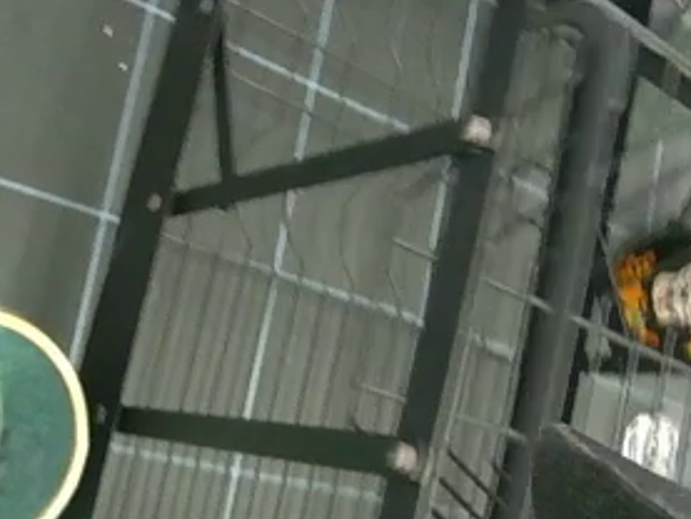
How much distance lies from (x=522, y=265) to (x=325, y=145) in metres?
0.173

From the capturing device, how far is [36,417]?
0.385m

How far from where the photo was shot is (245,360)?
517mm

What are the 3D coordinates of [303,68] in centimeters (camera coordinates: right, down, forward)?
(-2.5, -10.5, 55.2)

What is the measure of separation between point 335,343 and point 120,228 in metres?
0.163

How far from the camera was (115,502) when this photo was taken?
0.463 meters

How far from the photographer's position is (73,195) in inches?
18.15

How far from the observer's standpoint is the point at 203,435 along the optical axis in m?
0.346

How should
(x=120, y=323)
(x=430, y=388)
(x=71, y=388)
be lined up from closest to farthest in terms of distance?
(x=430, y=388)
(x=71, y=388)
(x=120, y=323)

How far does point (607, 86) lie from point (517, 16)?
0.110ft

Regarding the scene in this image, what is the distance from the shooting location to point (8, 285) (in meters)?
0.438

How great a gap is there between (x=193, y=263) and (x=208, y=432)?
0.556 ft

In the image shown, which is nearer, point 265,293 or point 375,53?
point 265,293

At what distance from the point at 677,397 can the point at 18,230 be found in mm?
525

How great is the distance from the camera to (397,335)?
58.6cm

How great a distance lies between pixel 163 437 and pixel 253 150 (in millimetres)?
203

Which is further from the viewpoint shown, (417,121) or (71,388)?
(417,121)

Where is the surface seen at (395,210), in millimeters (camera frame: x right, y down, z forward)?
(28, -28, 590)

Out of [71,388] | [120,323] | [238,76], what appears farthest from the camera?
[238,76]

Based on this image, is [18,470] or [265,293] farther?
[265,293]

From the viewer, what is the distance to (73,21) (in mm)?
467

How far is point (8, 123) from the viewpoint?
443 millimetres

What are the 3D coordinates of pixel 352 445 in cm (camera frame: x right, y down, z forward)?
(0.2, 5.3, 28.0)
